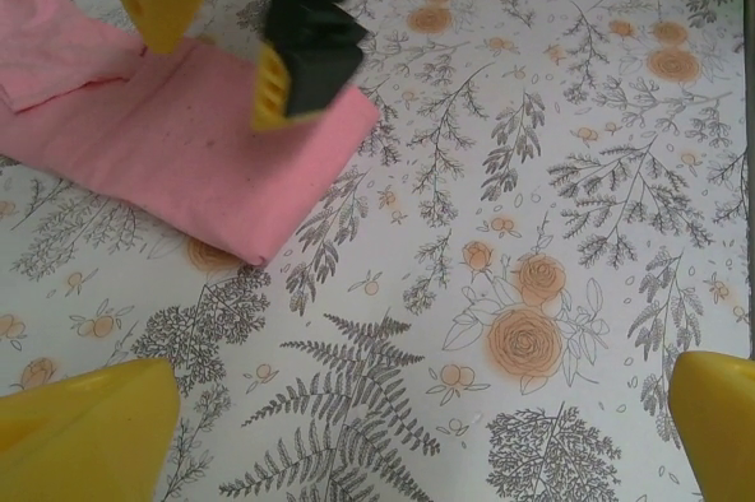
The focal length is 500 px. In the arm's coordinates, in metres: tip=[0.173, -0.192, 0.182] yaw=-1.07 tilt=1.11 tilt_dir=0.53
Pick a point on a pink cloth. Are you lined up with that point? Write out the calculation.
Pink cloth: at (148, 129)
Spot straight below the gripper: (446, 492)
Error right in the image: about -0.201 m
Error up in the image: about 0.225 m
Image right, in the arm's axes = (cos(yaw), sin(yaw)) = (cos(-1.07), sin(-1.07)) = (0.480, -0.877)
Image up, in the arm's axes = (-sin(yaw), cos(yaw)) = (0.877, 0.480)
Move = error right * image right + error up * image up = -0.201 * (0.480, -0.877) + 0.225 * (0.877, 0.480) = (0.101, 0.284) m
Goal = tip + move = (0.173, -0.192) + (0.101, 0.284) = (0.274, 0.092) m
Length of the move = sqrt(0.101^2 + 0.284^2) = 0.301 m
Lined up (within 0.02 m)? 0.301 >= 0.02, so no
